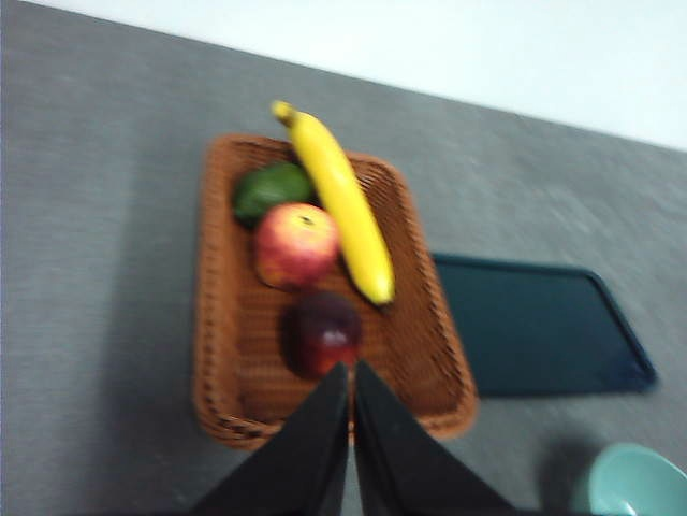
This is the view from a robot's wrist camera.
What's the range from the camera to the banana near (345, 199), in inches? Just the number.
17.2
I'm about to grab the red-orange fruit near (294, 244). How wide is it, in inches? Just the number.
2.7
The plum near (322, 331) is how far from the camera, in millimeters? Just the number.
342
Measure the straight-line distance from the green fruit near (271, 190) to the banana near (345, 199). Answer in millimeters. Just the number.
66
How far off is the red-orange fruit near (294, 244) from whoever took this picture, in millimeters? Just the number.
377
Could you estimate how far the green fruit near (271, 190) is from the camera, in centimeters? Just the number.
42.5
